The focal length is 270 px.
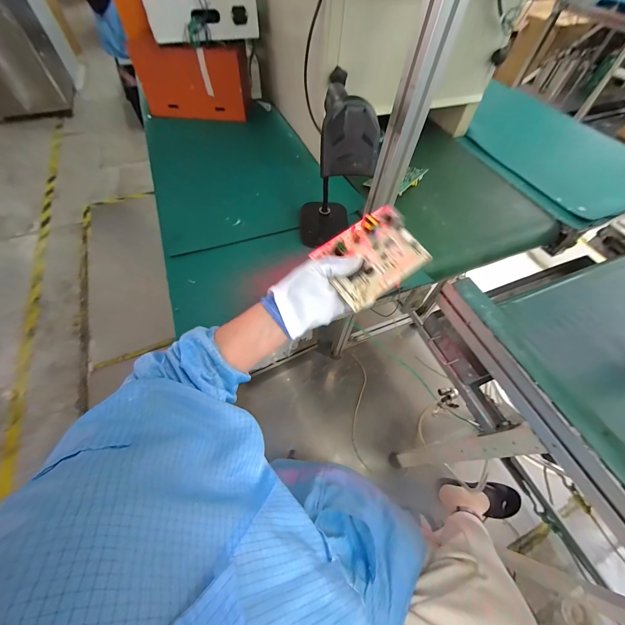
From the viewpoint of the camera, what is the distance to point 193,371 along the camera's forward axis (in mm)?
295

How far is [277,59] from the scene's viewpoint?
2.565 feet

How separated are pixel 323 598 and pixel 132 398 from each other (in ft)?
0.78

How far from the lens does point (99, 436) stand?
0.690ft

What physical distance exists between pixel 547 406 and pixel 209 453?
44.2cm

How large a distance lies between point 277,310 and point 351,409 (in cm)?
89.3

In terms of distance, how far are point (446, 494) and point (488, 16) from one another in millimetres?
1184

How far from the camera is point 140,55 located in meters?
0.68

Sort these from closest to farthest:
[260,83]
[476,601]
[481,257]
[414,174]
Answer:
[476,601] → [481,257] → [414,174] → [260,83]

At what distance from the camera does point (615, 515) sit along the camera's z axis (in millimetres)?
332

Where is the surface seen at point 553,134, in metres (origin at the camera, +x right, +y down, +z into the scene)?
(0.680, -0.502, 0.753)

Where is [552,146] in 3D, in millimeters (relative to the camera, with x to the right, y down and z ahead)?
(657, -455, 729)

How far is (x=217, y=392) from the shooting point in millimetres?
307

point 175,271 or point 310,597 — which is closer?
point 310,597

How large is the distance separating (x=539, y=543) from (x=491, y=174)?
1.17 metres

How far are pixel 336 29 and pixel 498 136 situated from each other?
1.892ft

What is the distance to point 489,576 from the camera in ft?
1.42

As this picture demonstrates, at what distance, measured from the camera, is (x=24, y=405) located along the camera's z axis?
3.538ft

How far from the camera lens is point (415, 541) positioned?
0.50 metres

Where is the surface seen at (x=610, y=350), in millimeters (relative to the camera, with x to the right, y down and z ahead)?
(481, 61, 430)

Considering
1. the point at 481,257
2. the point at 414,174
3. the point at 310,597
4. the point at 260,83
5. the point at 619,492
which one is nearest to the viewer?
the point at 310,597

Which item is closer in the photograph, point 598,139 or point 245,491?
point 245,491

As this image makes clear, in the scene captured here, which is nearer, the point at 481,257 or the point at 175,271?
the point at 175,271
